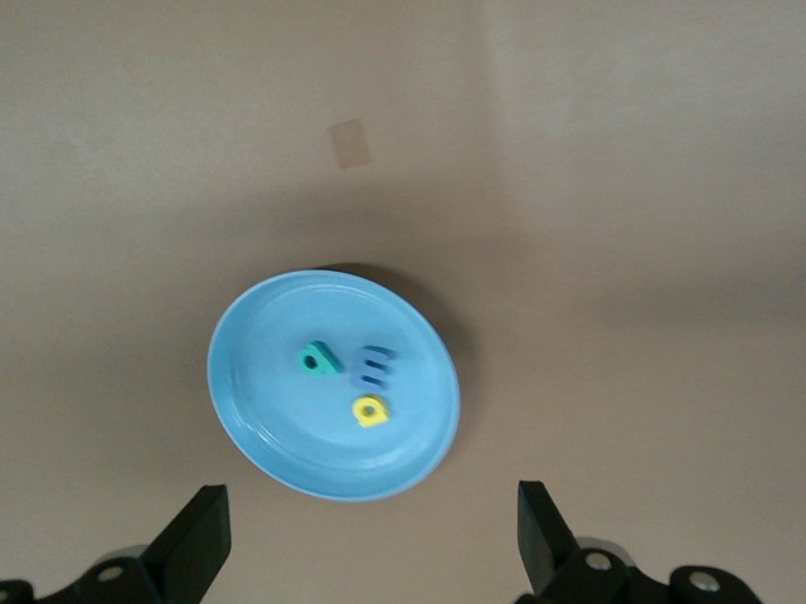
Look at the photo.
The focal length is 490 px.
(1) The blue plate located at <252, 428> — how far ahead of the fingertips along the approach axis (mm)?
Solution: 239 mm
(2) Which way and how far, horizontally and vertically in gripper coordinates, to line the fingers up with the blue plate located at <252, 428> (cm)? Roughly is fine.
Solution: left by 12 cm / down by 6 cm
